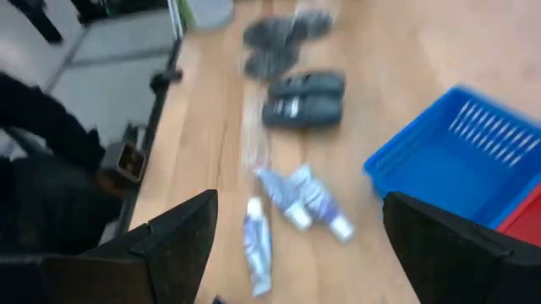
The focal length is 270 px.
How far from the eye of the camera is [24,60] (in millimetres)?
2173

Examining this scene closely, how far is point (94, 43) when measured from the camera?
6.674 feet

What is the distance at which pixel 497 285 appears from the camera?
5.7 cm

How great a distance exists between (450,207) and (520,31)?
309 millimetres

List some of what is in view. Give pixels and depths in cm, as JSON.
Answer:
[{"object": "tubes", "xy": [296, 203], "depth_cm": 31.2}]

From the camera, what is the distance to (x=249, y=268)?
0.30 metres

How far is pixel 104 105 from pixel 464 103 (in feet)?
5.98

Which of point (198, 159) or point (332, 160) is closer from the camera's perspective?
point (332, 160)

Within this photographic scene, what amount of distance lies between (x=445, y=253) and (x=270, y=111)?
0.32 meters

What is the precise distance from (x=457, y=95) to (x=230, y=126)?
0.947 feet

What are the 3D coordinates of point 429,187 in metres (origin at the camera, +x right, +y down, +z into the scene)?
(0.176, 0.039, 0.302)

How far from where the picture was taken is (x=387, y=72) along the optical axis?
403 mm

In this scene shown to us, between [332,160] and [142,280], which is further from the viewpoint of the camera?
[332,160]

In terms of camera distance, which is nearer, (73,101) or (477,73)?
(477,73)

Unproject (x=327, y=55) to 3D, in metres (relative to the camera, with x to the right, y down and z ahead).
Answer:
(0.091, -0.159, 0.445)

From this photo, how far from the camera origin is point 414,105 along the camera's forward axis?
1.197 ft

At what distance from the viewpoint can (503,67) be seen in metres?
0.37

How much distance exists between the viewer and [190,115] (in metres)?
0.43
